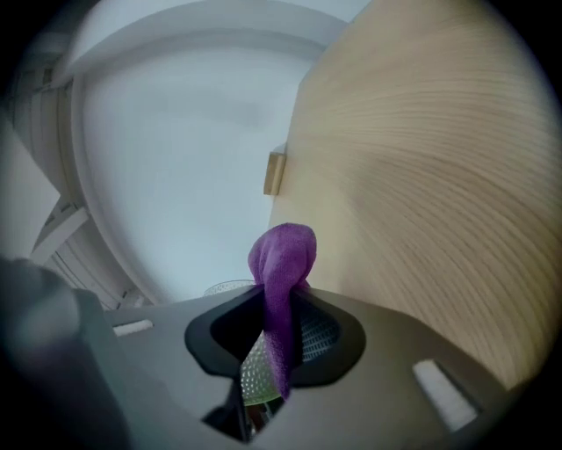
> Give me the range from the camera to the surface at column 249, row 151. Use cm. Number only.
70.5
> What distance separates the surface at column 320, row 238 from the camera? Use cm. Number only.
23.1
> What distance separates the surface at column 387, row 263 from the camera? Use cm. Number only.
9.7
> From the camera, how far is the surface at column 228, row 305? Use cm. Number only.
6.5
